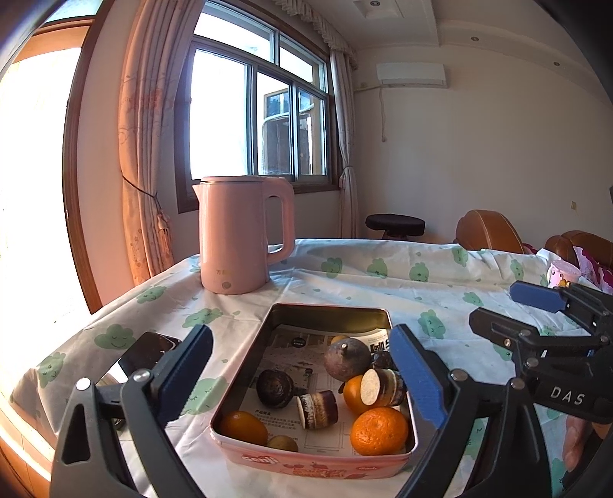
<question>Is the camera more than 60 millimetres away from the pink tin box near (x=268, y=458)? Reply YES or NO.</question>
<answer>YES</answer>
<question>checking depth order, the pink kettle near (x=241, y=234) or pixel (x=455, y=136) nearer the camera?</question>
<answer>pink kettle near (x=241, y=234)</answer>
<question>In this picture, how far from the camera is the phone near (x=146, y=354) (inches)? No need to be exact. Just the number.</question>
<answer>9</answer>
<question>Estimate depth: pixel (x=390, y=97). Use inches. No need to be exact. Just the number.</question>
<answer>79</answer>
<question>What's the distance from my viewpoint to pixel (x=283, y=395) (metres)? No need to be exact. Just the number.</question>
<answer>0.19</answer>
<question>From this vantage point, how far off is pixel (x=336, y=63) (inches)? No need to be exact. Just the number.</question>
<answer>69</answer>
